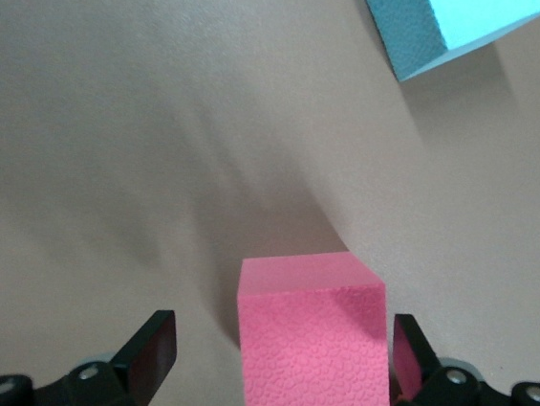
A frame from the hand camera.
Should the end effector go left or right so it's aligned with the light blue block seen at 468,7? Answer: Right.
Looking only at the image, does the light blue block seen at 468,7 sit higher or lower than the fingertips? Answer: Higher.
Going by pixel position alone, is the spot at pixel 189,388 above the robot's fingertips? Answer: No.
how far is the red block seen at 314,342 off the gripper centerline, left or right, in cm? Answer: 1.3 cm right.
